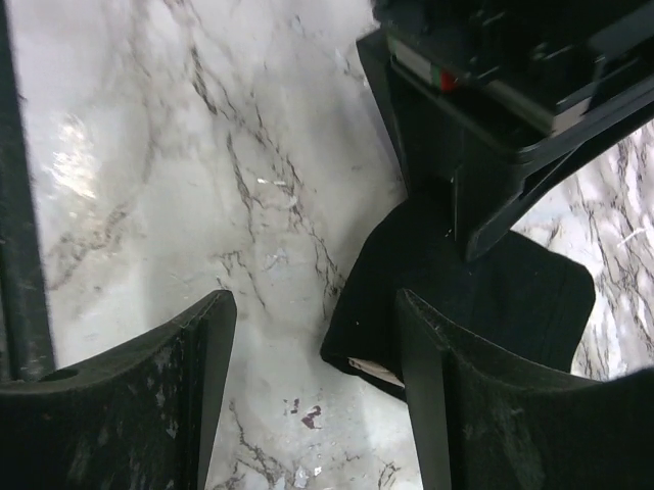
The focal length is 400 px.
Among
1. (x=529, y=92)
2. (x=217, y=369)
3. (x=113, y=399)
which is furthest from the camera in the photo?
(x=217, y=369)

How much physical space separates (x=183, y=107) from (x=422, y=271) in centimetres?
12.1

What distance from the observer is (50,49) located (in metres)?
0.155

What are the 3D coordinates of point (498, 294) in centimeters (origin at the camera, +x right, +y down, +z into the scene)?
(7.6, 2.1, 18.0)

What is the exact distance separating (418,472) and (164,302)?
13.9 cm

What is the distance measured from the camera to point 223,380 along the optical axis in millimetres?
131

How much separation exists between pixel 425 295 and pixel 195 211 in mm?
101

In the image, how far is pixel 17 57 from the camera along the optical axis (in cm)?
15.2

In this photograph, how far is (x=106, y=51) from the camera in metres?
0.161

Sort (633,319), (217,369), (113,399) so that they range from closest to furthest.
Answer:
(113,399) < (217,369) < (633,319)

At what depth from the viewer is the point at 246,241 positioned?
172mm

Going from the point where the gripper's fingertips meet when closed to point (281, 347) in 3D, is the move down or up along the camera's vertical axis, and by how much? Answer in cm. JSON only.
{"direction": "down", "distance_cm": 2.4}

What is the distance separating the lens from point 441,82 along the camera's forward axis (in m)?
0.108

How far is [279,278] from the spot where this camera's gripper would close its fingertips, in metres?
0.031

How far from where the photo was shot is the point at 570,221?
22.4 centimetres

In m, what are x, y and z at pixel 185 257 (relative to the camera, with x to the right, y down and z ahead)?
(-0.059, 0.004, 0.164)

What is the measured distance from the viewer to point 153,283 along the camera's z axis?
0.526ft

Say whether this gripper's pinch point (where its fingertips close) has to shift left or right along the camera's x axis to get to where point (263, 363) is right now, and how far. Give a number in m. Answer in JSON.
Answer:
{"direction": "left", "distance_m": 0.023}

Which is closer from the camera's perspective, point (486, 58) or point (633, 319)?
point (486, 58)

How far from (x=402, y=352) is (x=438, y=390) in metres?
0.045

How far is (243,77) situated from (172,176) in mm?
55

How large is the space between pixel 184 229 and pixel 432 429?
0.399 ft

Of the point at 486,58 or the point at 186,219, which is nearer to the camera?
the point at 486,58

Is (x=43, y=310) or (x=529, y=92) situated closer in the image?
(x=529, y=92)

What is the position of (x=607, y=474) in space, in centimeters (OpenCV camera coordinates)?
(2.7, 2.2, 3.9)

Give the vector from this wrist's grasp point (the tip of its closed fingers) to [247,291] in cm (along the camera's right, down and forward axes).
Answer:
(-2.9, -0.1, 2.1)

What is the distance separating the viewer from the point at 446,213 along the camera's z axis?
173 mm
